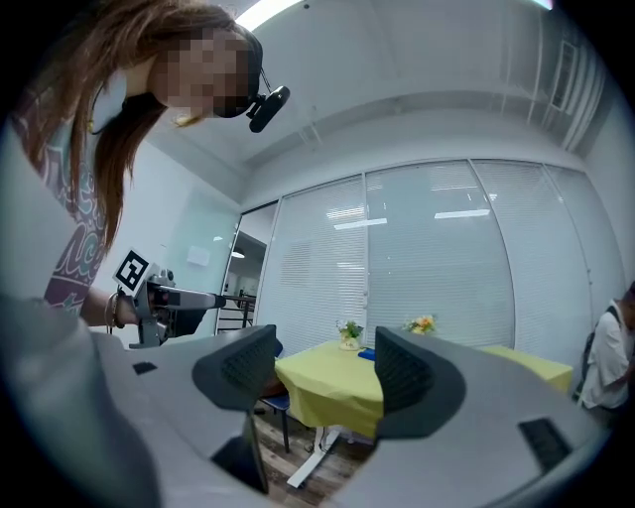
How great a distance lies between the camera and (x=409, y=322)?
807 millimetres

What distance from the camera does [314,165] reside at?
1792 millimetres

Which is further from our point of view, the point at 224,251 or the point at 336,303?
the point at 224,251

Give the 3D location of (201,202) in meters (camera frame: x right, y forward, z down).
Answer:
(-1.653, 1.704, -0.710)

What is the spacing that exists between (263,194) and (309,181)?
81.1 cm

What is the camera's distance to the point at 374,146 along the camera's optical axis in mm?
1453

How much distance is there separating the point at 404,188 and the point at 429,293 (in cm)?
89.3

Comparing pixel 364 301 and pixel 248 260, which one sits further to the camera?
pixel 248 260

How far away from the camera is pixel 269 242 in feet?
5.503

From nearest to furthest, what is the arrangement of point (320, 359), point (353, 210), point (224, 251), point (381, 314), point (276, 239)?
1. point (320, 359)
2. point (381, 314)
3. point (353, 210)
4. point (276, 239)
5. point (224, 251)

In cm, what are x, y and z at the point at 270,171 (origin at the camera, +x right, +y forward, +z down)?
(-85.6, 227.5, -139.9)

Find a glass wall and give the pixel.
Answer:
(437,258)

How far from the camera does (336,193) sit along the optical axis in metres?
1.484

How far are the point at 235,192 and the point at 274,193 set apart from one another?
2.885 ft

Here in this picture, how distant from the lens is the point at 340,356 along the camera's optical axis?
68.2 centimetres

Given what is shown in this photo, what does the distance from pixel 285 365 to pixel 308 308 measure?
0.694m

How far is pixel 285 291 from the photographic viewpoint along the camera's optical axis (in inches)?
53.80

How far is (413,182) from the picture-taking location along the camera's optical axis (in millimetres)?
1135
